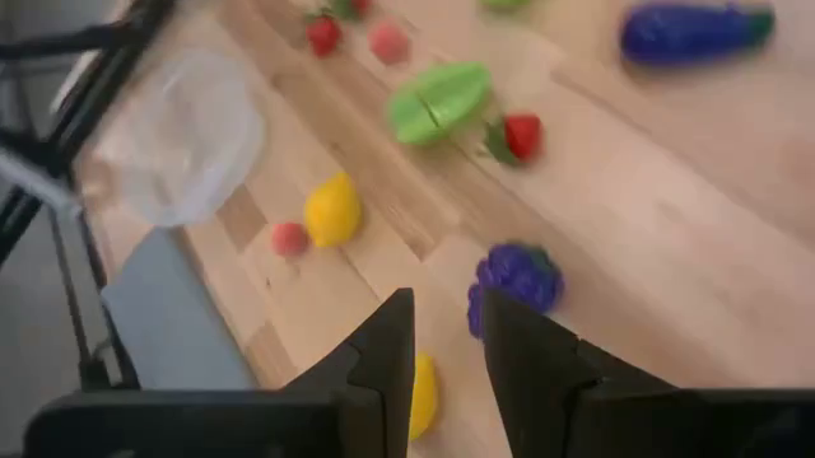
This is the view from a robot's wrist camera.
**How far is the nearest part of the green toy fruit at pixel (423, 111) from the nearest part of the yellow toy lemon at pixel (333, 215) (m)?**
0.05

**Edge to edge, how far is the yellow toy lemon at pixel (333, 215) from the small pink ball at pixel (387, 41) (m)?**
0.11

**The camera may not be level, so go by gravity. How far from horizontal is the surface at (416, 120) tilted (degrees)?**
16

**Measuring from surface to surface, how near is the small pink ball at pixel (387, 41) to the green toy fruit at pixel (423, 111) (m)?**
0.06

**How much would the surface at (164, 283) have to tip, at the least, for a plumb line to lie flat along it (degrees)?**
85

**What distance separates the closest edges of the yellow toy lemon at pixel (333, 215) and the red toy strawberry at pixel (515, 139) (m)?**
0.10

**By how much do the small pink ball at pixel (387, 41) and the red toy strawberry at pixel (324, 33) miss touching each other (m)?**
0.03

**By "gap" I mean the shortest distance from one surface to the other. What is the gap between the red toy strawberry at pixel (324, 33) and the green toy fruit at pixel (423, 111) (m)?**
0.13

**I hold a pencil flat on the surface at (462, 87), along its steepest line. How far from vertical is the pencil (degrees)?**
63

